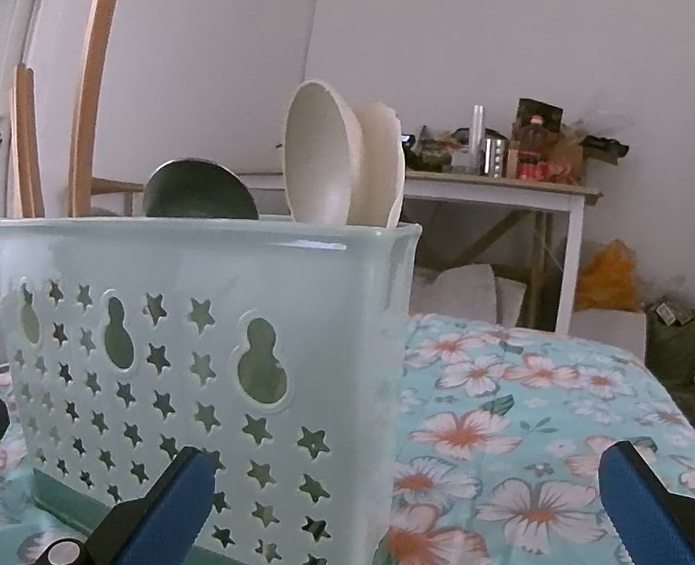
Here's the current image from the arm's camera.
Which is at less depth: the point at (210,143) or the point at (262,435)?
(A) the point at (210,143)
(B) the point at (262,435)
B
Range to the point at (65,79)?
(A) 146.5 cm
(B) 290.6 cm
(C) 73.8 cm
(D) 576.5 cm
A
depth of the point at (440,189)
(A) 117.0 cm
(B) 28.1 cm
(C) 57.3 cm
A
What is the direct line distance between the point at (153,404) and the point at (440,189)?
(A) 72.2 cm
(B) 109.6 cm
B
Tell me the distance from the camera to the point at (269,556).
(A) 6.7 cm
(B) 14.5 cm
B
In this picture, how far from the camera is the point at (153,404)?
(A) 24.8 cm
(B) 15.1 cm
B
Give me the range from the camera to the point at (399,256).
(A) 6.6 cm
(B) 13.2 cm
B
